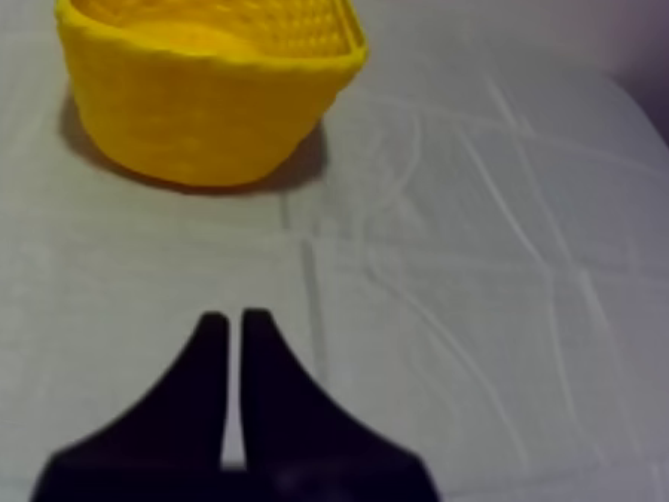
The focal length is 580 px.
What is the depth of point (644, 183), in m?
0.527
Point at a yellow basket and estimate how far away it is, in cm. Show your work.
Pixel: (207, 97)
Edge pixels: (67, 64), (362, 64)
Apparent size = 362 - 67 = 295 px
Actual size ~ 15.9 cm
Distance from the camera = focal length * actual size / apparent size = 580 * 15.9 / 295 = 31.3 cm
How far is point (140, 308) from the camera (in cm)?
29.2
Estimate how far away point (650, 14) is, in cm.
63.8
